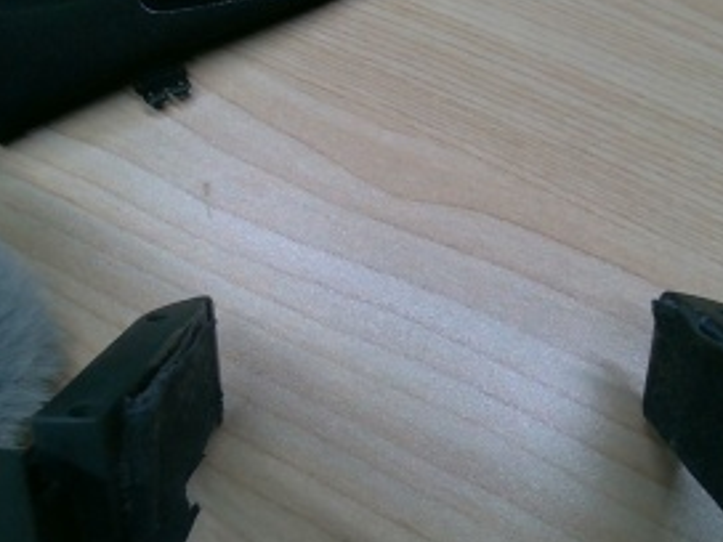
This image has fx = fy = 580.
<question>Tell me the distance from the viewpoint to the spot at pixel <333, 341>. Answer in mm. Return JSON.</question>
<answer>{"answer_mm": 113}</answer>
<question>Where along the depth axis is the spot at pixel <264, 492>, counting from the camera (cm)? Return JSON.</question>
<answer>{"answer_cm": 9.9}</answer>
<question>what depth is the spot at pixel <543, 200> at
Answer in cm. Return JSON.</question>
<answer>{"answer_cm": 12.9}</answer>
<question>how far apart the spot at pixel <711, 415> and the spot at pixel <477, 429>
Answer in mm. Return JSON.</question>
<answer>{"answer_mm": 40}</answer>
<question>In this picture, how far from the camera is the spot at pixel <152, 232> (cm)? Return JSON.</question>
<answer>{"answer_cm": 12.7}</answer>
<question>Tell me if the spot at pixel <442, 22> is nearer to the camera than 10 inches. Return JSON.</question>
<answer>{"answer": true}</answer>
